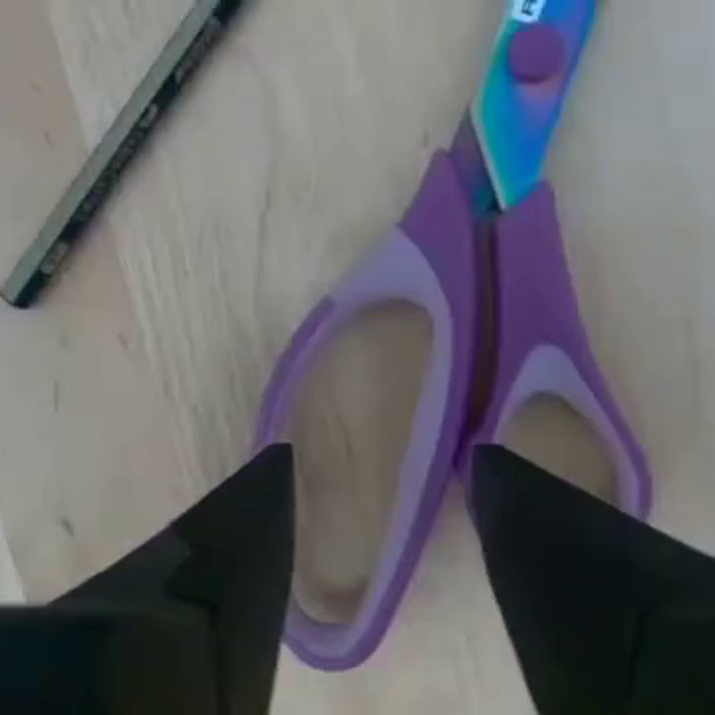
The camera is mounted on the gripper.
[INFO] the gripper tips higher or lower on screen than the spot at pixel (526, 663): higher
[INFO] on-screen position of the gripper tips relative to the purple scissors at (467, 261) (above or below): below
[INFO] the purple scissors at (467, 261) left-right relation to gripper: right
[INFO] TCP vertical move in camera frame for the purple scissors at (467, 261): up
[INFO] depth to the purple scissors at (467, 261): 10.5 centimetres
